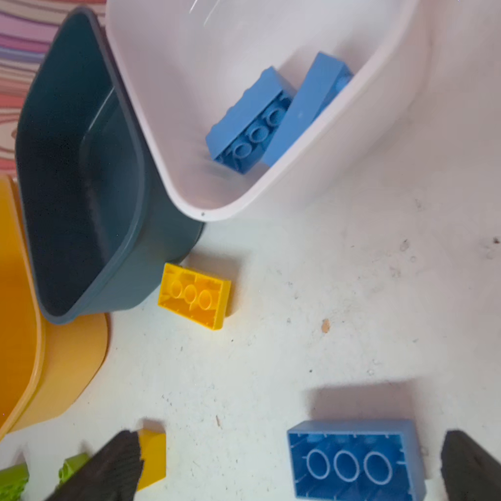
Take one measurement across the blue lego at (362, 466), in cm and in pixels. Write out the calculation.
Physical span ≈ 6.7 cm
Edges: (292, 466), (422, 466)
Span in the image = 422 - 292 = 130 px
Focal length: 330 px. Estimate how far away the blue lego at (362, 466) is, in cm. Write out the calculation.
Depth = focal length · physical span / span in the image = 330 · 6.7 / 130 = 17.0 cm
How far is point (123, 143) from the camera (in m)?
0.343
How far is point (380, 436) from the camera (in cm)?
16.3
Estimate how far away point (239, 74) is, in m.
0.257
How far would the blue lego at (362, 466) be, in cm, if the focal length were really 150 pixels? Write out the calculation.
Depth = focal length · physical span / span in the image = 150 · 6.7 / 130 = 7.7 cm
